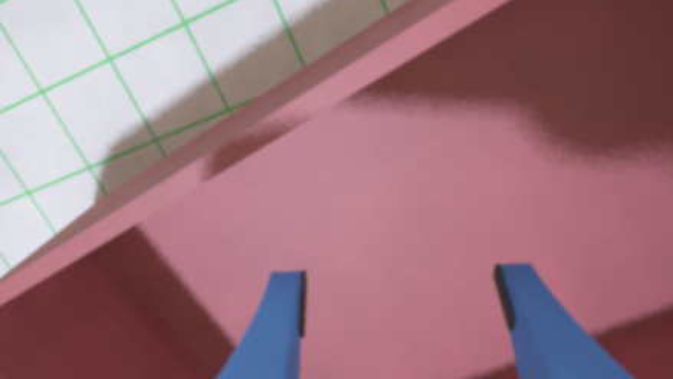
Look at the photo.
Tell me if the bin located at <463, 164> is nearer to the camera than 8.2 centimetres.
no
hey which is further back, pixel <549, 220> or pixel <190, 339>
pixel <190, 339>
How far is pixel <410, 146> from where the picture was taken?
19.8 centimetres
Hey, which is nearer the camera, pixel <569, 172> or pixel <583, 346>?
pixel <583, 346>
Depth of pixel <572, 189> from the viewer?
19.5 centimetres
Using depth, how far is the bin located at <463, 164> from pixel <410, 146>?
2.0 centimetres
